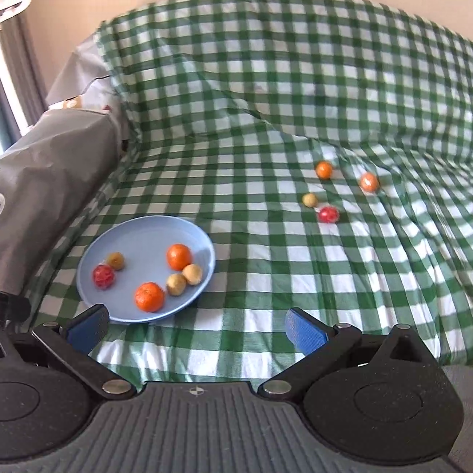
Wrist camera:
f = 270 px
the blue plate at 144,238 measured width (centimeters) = 19.9
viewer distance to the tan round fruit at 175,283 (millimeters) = 344
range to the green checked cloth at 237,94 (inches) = 23.4
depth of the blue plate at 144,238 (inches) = 16.9
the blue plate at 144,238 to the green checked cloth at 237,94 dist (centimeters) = 43.7
